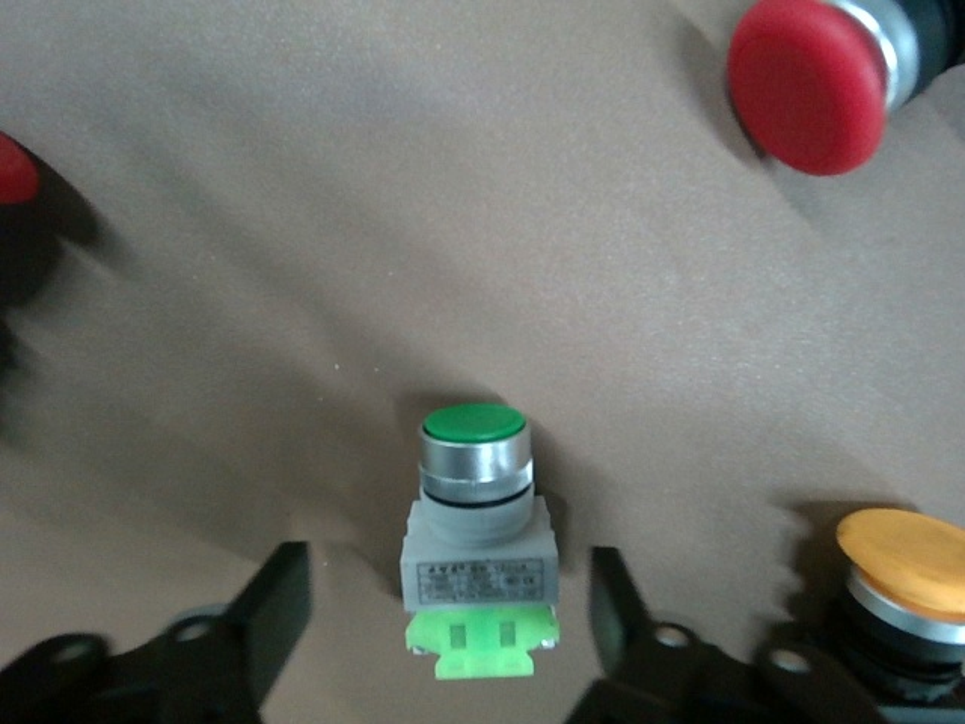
- Give the depth of the round green cap at (475, 423) relative to the camera. I need it in centimeters. A rough figure will do. Digits only.
= 14
- Q: in the gripper's own frame, how should the end effector translate to align with the round green cap at (475, 423) (centimeters)? A rough figure will do.
= 1 right, 5 up
